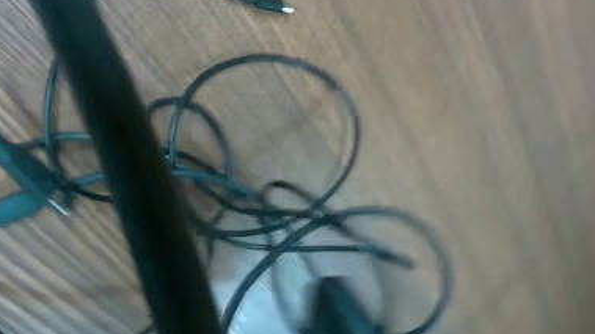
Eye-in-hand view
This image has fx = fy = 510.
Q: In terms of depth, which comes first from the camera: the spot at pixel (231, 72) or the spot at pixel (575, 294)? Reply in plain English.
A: The spot at pixel (231, 72), I think.
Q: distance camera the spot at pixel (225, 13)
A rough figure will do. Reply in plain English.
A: 279 millimeters, roughly.
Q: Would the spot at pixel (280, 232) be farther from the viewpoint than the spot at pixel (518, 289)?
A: no
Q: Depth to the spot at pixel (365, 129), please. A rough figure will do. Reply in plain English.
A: Close to 346 millimeters.
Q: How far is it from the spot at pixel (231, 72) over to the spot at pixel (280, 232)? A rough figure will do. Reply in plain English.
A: Roughly 107 millimeters in a straight line.
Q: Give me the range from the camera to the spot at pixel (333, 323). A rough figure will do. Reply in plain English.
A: 221 millimeters.
